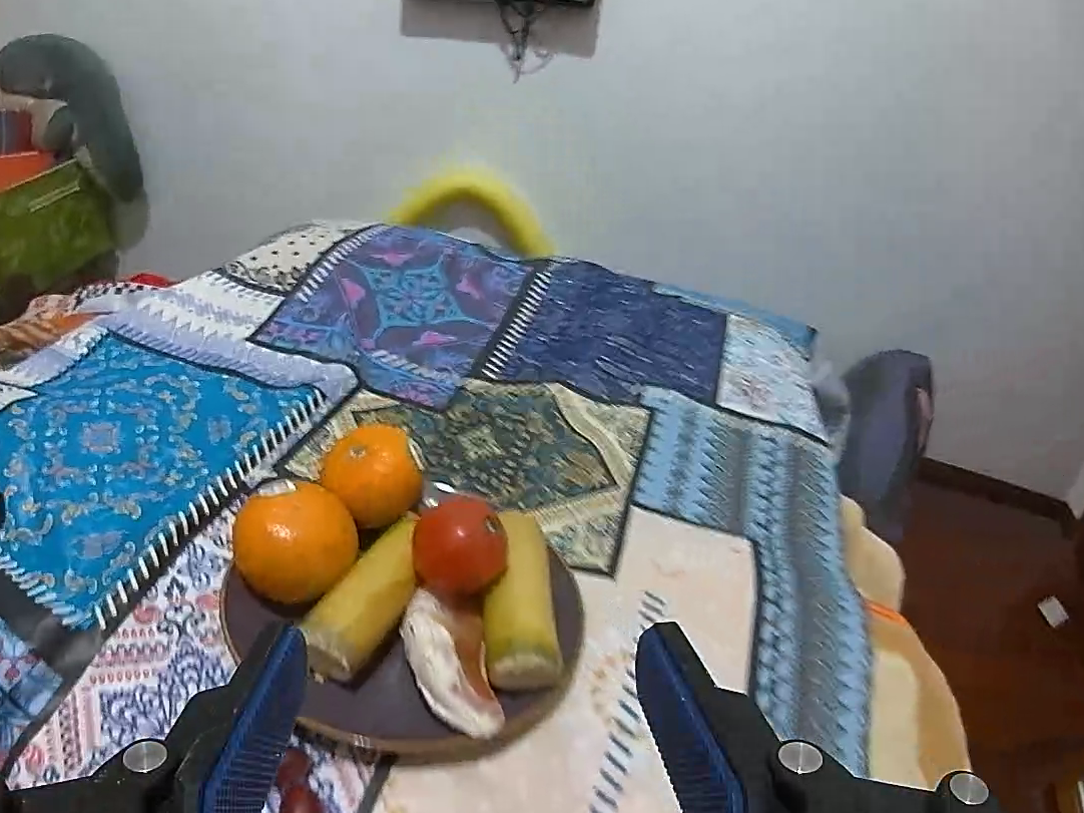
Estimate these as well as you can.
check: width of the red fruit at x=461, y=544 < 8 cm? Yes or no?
Yes
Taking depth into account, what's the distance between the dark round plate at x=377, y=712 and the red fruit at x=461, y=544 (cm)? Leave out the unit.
9.0
